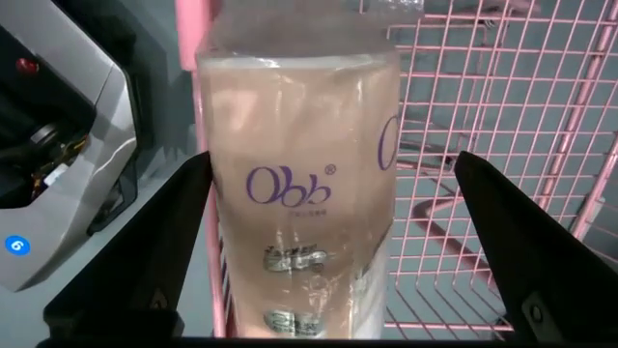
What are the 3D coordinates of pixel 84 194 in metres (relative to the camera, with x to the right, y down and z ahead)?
(-0.465, 0.041, 0.667)

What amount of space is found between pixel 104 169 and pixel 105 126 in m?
0.098

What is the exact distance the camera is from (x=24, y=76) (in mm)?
577

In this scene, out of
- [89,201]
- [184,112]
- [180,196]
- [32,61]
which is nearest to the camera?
[180,196]

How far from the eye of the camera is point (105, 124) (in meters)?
0.620

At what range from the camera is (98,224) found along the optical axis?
2.391ft

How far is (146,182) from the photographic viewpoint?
921 millimetres

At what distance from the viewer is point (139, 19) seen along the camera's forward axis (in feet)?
2.400

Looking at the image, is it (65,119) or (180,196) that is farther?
(65,119)

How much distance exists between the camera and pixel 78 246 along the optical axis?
73.6 cm

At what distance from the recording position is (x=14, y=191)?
2.424 feet

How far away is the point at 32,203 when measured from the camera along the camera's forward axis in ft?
2.207

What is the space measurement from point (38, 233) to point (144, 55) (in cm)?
46.3

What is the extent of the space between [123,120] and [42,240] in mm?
334

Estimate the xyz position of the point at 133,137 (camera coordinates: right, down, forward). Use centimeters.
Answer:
(-35.1, -7.7, 64.8)

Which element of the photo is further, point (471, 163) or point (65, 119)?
point (65, 119)

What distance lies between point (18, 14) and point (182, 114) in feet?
1.146
